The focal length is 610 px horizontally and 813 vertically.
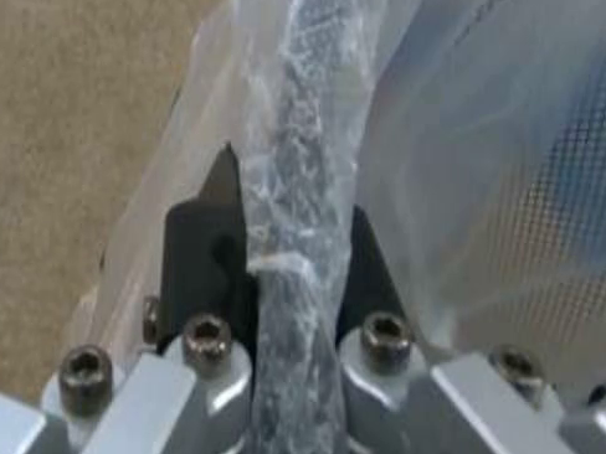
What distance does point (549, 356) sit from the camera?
0.874 feet

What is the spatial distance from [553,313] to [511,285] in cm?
1.7

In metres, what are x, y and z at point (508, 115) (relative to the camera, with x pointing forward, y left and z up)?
(0.220, -0.069, 0.029)

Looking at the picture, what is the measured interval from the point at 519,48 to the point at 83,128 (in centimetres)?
30.3

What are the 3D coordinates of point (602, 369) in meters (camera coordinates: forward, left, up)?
(0.259, -0.115, -0.041)

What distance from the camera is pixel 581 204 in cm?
23.6

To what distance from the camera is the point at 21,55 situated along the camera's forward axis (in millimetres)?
410

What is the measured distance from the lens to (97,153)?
40.5cm

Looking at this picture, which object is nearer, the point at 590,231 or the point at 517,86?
the point at 517,86

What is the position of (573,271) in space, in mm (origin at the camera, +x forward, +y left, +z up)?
(249, -100, -12)

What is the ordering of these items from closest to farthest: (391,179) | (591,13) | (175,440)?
(175,440)
(591,13)
(391,179)

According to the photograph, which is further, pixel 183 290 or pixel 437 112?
pixel 437 112

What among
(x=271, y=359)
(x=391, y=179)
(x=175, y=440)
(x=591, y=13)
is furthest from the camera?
(x=391, y=179)

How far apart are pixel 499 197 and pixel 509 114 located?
33 mm

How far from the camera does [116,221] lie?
39.4cm

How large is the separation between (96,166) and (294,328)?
334 millimetres

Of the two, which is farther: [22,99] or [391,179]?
[22,99]

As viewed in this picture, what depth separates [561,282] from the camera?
0.831 feet

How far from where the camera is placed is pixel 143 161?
0.413m

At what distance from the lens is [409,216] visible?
0.246 m

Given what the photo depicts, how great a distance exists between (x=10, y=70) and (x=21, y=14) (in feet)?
0.126

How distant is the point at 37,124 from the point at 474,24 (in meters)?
0.314

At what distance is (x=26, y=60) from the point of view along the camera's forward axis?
410 millimetres
